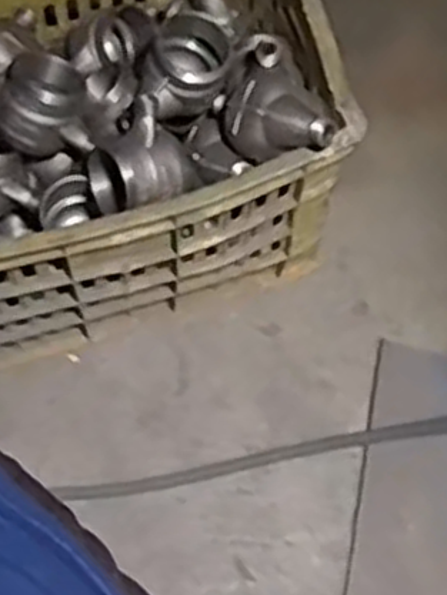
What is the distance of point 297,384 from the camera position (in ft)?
3.713

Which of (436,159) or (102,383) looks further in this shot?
(436,159)

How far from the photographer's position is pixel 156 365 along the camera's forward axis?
3.758ft

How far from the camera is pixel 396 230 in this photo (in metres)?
1.216

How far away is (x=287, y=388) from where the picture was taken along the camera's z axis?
3.710 ft

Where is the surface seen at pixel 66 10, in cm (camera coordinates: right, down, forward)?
(-17.8, -32.4, 110.7)

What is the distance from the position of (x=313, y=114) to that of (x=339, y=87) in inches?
1.97

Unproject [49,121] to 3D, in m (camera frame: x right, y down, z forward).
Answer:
(-0.167, -0.168, 0.930)

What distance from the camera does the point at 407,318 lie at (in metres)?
1.157

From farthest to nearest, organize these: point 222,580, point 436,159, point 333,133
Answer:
point 436,159 → point 222,580 → point 333,133

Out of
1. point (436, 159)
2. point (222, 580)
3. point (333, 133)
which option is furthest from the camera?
point (436, 159)

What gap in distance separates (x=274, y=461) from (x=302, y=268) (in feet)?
0.796

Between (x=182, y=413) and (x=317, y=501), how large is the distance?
0.184 meters

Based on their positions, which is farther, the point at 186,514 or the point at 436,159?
the point at 436,159

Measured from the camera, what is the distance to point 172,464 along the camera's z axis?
1085 mm

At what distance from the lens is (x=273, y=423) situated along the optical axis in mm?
1116

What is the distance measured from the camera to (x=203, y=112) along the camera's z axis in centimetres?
98.6

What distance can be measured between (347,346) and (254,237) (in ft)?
0.674

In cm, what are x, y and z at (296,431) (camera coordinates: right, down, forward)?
(8.3, 15.4, 110.9)

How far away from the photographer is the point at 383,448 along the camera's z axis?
1.093 meters

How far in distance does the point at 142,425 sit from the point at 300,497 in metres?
0.197

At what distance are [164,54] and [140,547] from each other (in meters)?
0.521

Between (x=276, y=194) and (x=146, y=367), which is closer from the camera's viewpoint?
(x=276, y=194)
